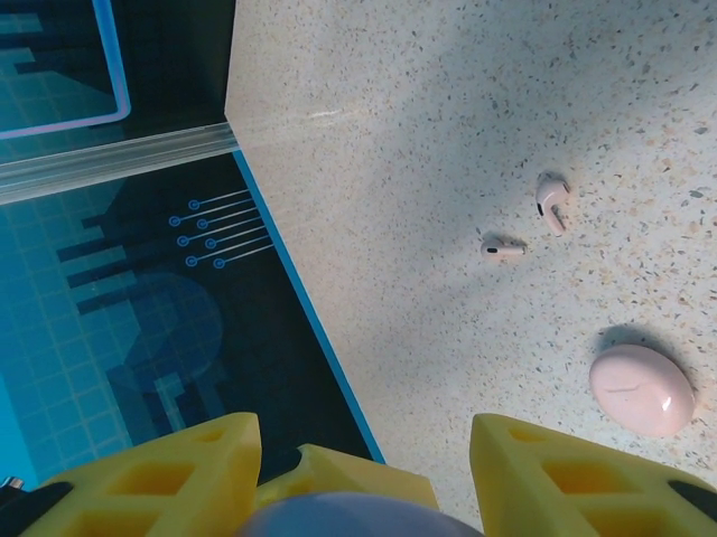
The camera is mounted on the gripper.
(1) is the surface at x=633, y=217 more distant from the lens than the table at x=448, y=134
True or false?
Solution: false
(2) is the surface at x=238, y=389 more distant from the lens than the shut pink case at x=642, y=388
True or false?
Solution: true
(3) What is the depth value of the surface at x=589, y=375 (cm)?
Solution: 24.5cm
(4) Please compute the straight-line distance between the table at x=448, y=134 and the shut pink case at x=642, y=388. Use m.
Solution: 0.193m
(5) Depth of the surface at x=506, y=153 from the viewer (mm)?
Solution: 265mm
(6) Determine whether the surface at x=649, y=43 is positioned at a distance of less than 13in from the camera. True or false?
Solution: true
